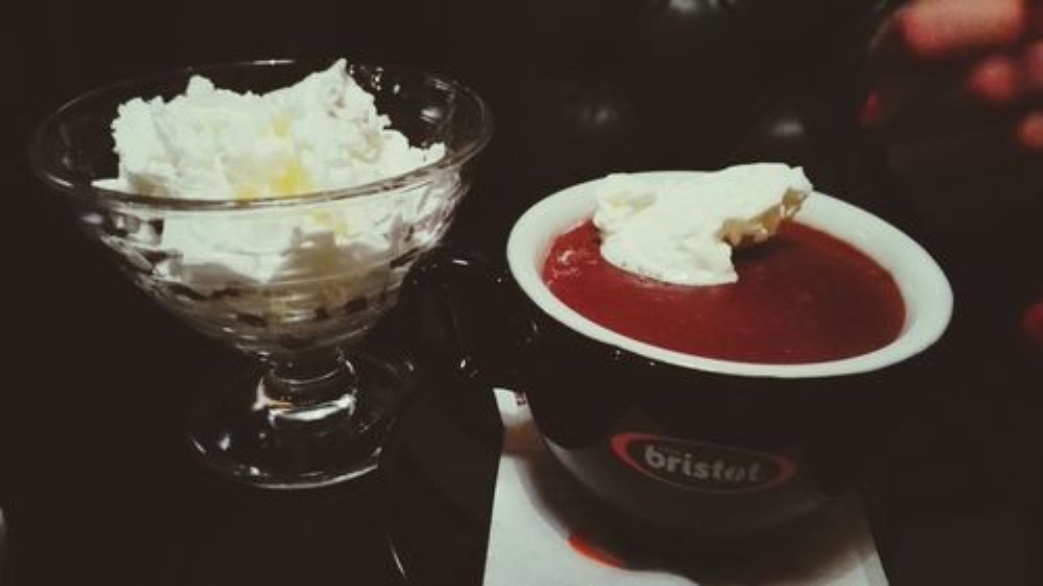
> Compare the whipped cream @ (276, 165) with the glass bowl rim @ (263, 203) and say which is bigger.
the glass bowl rim
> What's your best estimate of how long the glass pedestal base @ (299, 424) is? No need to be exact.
61 millimetres
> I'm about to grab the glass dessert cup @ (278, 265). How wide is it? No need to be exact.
114 millimetres
